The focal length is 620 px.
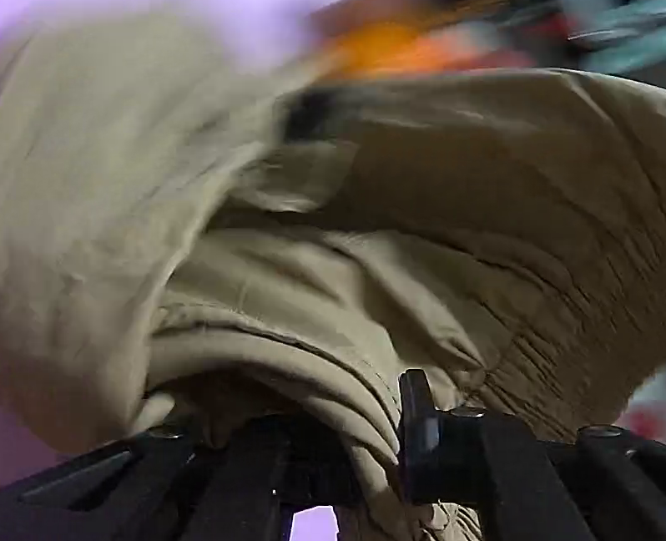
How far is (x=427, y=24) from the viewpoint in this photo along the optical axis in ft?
1.937

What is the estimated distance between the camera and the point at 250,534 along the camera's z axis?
6.9 centimetres

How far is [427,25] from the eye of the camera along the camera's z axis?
590mm

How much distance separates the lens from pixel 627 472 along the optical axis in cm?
7.8

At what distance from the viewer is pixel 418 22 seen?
0.590 meters

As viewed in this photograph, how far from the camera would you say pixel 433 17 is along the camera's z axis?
58.2cm

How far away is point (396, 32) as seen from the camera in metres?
0.604
